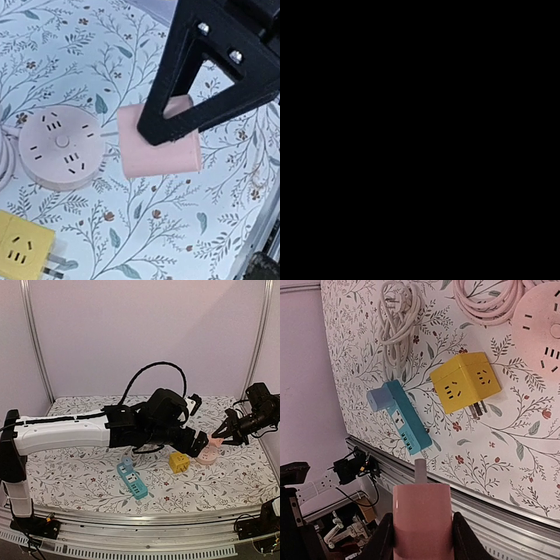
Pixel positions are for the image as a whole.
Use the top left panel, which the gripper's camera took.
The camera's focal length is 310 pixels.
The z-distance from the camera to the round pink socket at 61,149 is 35 cm.
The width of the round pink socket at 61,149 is 9 cm.
